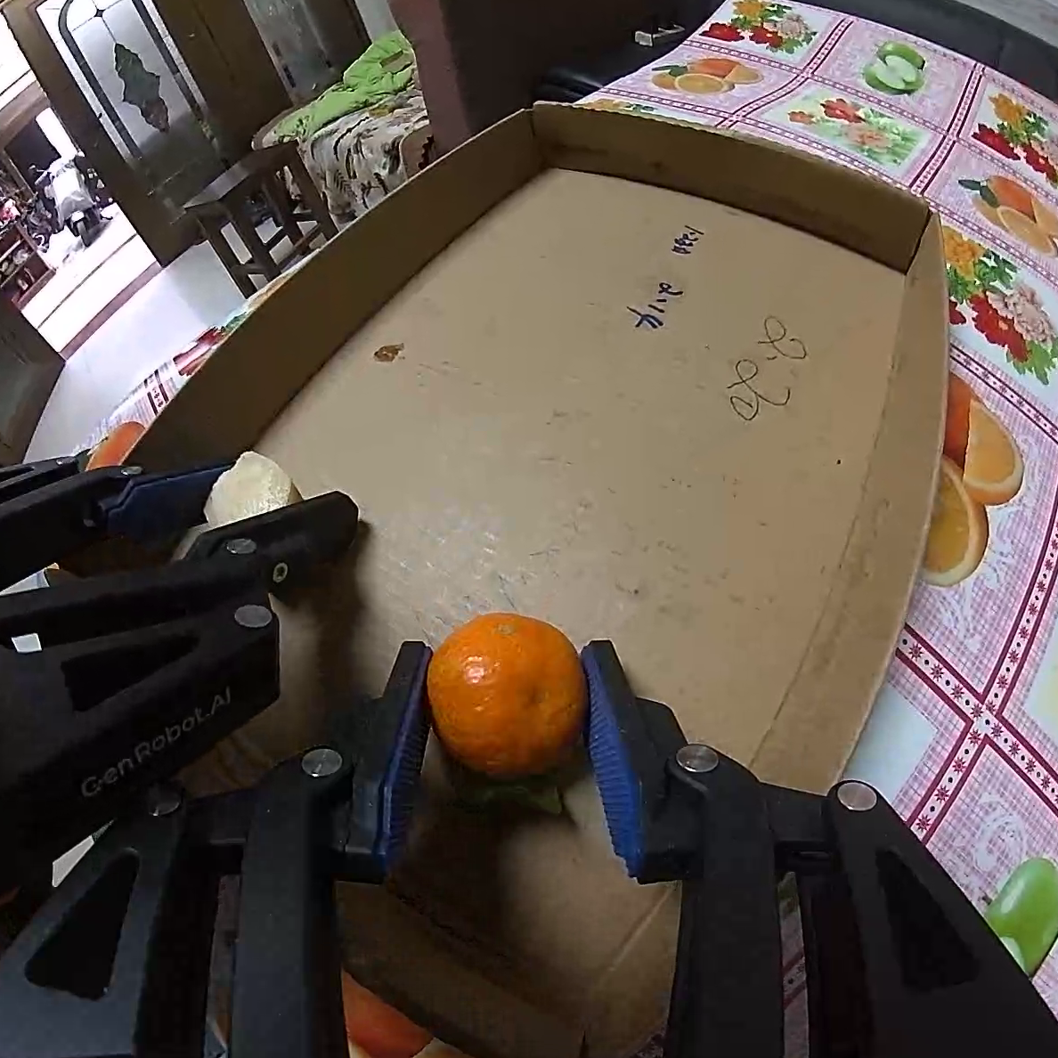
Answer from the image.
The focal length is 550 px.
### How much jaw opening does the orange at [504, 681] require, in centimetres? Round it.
3 centimetres

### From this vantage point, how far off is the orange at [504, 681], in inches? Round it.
4 inches

